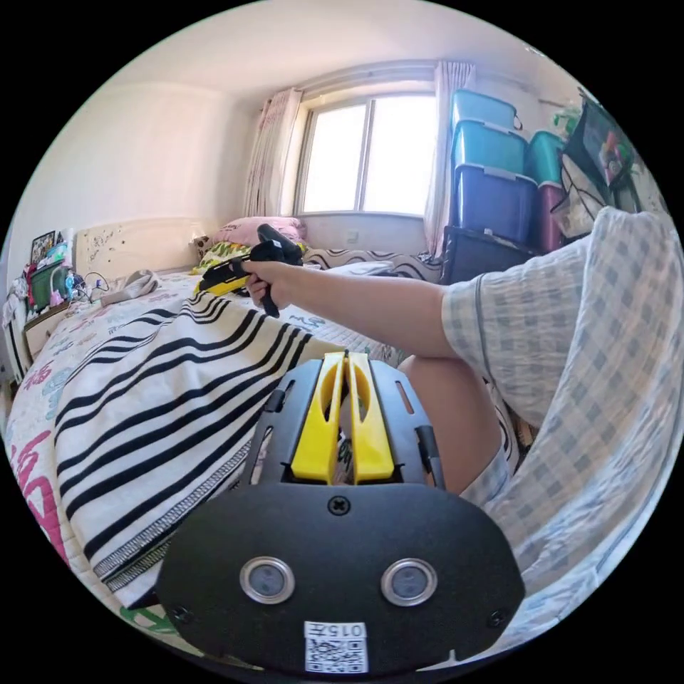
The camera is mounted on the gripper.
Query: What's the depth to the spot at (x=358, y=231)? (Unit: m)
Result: 1.62
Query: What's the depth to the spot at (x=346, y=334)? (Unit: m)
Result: 0.43
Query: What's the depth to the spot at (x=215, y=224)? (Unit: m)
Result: 1.91
